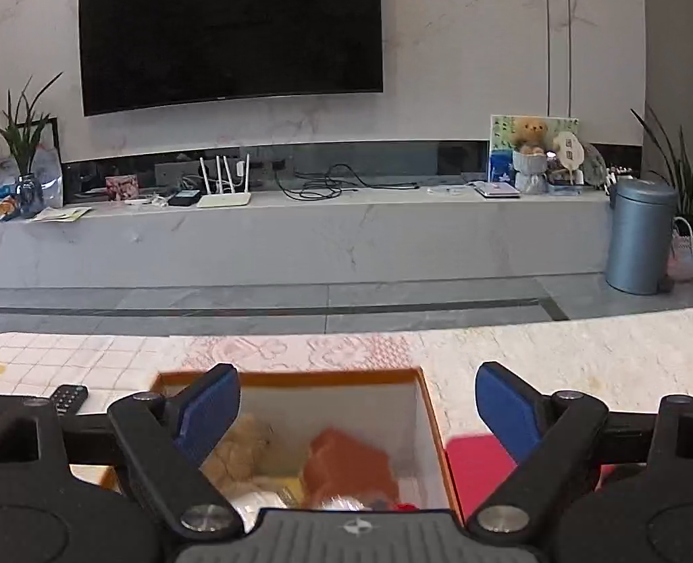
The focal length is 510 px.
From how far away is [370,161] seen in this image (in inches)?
75.71

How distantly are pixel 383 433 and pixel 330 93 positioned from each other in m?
1.539

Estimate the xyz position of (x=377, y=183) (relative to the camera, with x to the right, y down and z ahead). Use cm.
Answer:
(11.9, -38.2, 194.1)

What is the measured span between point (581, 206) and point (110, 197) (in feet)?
6.169

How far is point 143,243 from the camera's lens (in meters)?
1.776

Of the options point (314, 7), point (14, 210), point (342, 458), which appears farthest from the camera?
point (14, 210)

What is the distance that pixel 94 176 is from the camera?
75.52 inches

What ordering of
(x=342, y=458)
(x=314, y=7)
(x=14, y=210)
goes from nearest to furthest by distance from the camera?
(x=342, y=458), (x=314, y=7), (x=14, y=210)

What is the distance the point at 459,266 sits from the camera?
5.934 ft

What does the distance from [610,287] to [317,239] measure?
109.6cm

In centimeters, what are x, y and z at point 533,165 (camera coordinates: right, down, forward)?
(70.4, -43.0, 177.2)

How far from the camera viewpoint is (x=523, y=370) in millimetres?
554

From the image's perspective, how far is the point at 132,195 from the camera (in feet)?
6.347

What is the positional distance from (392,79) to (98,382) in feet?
5.213

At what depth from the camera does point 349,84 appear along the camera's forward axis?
1.697 m

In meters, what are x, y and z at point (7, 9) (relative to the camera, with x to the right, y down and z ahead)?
(-1.497, -1.161, 1.594)

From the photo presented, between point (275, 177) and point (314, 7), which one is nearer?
point (314, 7)

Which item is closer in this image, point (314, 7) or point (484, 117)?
point (314, 7)

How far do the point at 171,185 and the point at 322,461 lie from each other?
180.1cm

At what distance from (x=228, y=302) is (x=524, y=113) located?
52.49 inches

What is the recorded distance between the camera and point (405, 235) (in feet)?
5.799

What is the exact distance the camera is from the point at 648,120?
1.819 meters

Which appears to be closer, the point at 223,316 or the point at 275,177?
the point at 223,316
